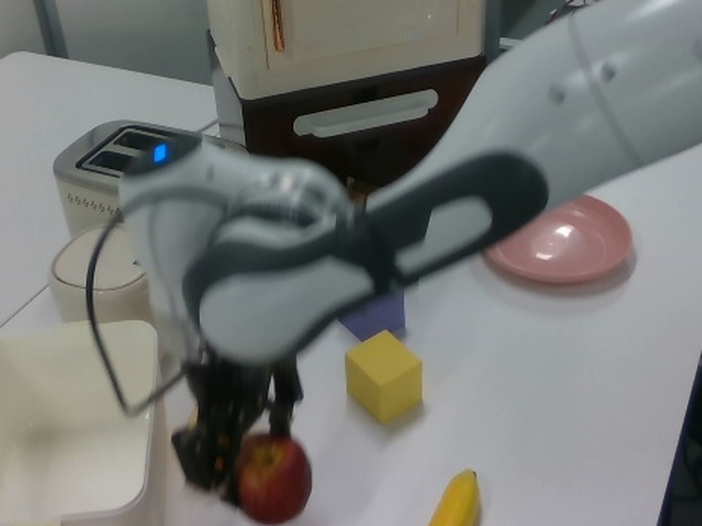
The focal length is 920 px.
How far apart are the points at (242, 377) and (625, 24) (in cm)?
41.7
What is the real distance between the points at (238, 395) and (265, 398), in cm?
5.5
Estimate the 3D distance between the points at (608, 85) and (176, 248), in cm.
33.2
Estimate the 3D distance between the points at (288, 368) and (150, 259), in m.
0.212
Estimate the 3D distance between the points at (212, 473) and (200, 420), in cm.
4.7
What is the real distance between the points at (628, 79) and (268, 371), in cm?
40.6
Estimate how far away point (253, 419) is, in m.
0.828
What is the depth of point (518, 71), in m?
0.571
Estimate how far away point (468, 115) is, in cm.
57.7
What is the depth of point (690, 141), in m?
0.559
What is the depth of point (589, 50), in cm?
55.0
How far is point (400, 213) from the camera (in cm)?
56.5
